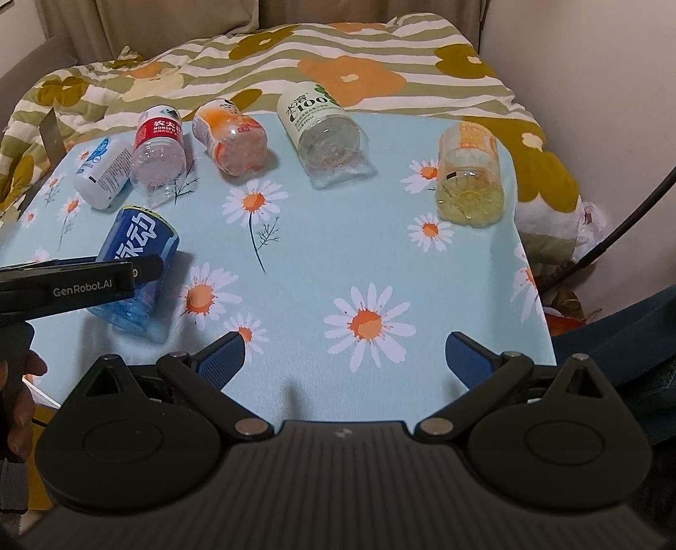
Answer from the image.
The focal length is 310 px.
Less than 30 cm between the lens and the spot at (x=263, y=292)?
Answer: yes
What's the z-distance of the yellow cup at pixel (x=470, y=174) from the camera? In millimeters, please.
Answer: 222 mm
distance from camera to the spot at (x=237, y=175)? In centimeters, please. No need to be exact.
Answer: 30 cm
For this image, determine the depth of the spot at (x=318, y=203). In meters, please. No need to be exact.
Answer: 0.28 m
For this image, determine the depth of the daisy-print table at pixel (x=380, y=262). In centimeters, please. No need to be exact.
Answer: 25 cm
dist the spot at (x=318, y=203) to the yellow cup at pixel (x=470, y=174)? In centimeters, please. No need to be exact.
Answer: 13 cm
